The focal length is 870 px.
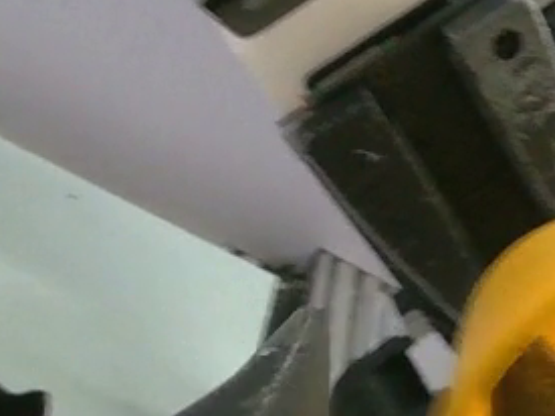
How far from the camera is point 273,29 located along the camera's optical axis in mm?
208

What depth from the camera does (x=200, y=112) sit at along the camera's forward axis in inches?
33.05

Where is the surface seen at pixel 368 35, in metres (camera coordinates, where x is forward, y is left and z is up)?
(0.214, -0.023, 0.043)

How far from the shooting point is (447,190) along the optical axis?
217 mm

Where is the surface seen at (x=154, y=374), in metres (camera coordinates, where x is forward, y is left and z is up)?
(0.664, 0.088, -0.123)

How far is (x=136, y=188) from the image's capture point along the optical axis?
89.2cm

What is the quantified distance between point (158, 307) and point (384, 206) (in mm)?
523

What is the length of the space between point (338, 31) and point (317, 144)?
28mm

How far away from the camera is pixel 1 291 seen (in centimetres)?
66.2

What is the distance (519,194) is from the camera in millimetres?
214

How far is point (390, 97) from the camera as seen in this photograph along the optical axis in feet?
0.700

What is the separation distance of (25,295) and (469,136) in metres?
0.514

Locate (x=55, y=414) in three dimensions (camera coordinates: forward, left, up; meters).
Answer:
(0.598, 0.142, -0.136)

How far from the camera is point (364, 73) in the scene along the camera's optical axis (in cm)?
21.2

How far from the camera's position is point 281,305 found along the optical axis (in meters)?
0.798

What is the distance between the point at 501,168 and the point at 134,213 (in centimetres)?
62.0

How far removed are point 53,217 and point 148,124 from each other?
14.8 cm

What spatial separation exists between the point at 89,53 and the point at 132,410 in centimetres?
35.1
